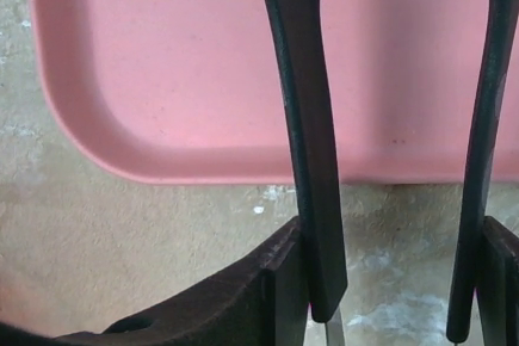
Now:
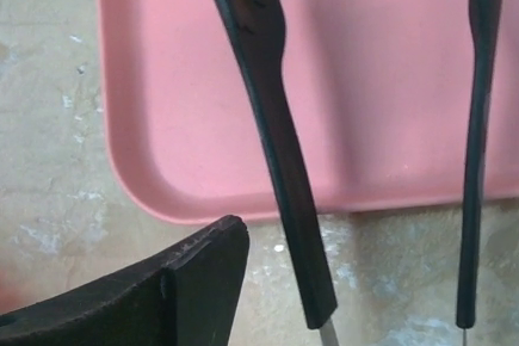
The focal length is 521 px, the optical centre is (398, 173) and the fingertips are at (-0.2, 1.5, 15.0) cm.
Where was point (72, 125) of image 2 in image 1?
out of view
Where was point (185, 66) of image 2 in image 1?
out of view
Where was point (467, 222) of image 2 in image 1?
[466, 212]
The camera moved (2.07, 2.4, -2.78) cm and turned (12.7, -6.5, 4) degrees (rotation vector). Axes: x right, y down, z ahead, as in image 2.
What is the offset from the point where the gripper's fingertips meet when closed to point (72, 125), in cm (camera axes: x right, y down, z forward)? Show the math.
In image 1: out of view, so can't triangulate
Depth by eye ≈ 20.7 cm
Right of the camera ≈ -13.2 cm
Down from the camera ≈ -1.9 cm
From the fingertips = (right, down, depth) - fingertips = (-13.2, -1.9, 20.7) - (-0.2, 1.5, 15.0) = (-13.0, -3.4, 5.7) cm
Between the fingers? no
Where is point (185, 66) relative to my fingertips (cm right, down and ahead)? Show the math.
In image 1: out of view, so can't triangulate
Depth by eye ≈ 19.9 cm
Right of the camera = (x - centre x) × depth / focal length = (185 - 398) × 19.9 / 521 = -8.1 cm
Down from the camera = (y - centre y) × depth / focal length = (66 - 173) × 19.9 / 521 = -4.1 cm
From the fingertips = (right, down, depth) - fingertips = (-8.1, -4.1, 19.9) - (-0.2, 1.5, 15.0) = (-7.9, -5.6, 4.9) cm
Between the fingers? no
